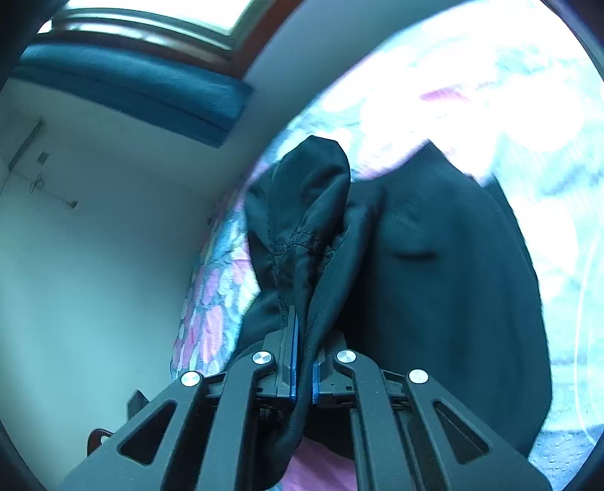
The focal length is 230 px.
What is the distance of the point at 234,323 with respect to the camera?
1.538 feet

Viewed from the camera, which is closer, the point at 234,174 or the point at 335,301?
the point at 335,301

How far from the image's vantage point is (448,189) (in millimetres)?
137

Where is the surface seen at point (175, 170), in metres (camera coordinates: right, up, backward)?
(-0.687, 0.448, -1.065)

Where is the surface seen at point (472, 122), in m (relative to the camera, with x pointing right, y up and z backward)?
(0.160, 0.126, -0.153)

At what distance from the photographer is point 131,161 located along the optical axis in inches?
38.63

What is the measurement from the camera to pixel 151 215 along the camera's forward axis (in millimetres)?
1075

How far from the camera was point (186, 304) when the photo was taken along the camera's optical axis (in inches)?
41.03

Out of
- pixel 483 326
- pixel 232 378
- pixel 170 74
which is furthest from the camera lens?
pixel 170 74

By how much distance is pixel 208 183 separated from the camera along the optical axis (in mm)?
1160

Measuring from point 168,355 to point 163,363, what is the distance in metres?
0.057

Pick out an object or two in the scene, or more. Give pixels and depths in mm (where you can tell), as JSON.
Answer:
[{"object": "black garment", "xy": [310, 241], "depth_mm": 130}, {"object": "pale wall", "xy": [94, 283]}, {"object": "blue curtain", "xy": [132, 90]}]

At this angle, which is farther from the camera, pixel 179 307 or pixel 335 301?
pixel 179 307

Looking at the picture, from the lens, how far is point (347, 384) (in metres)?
0.068

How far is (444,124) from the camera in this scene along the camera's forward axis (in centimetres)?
18.1

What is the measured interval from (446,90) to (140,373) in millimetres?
1472

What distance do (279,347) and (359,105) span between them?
36.2 centimetres

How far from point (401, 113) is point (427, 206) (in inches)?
6.57
